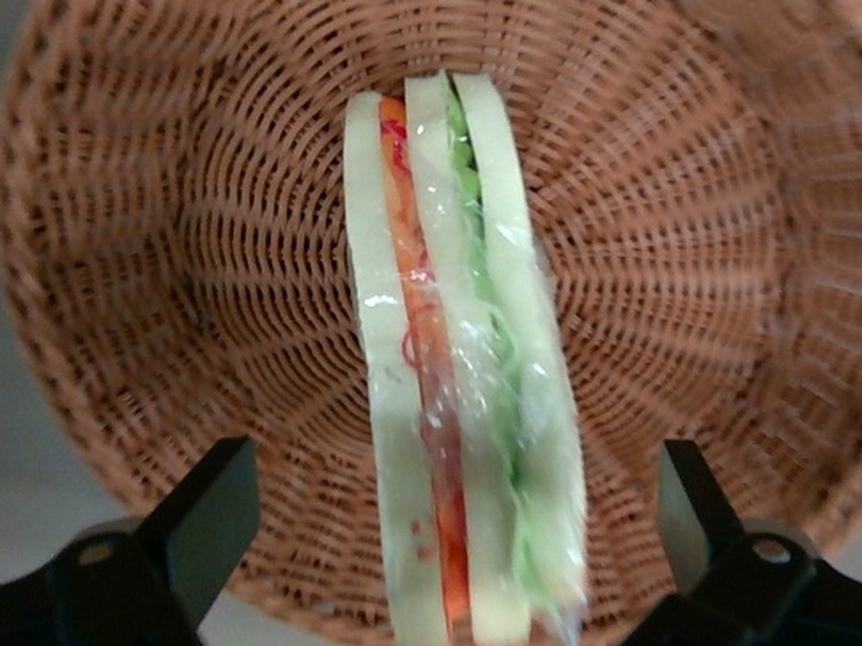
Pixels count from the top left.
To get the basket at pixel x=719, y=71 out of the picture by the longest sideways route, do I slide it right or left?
Left.

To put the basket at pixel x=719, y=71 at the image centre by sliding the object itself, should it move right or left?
Left.

